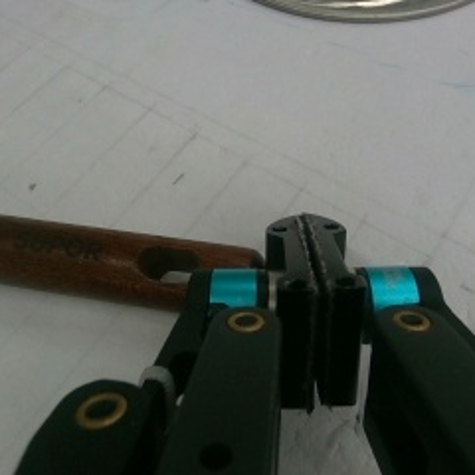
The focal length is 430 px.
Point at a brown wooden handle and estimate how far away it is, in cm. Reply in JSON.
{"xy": [107, 264], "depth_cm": 9.5}
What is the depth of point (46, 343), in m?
0.107
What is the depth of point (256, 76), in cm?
14.6
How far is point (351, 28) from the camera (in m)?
0.155
